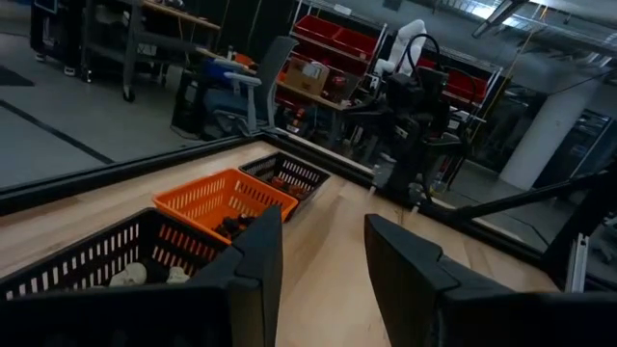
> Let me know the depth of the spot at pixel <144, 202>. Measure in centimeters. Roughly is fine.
40cm.
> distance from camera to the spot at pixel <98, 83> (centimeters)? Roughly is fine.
344cm.
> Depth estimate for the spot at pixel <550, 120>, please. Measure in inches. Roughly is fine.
158in.
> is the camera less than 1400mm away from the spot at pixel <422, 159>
Yep.
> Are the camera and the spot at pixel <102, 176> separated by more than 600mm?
Nope.
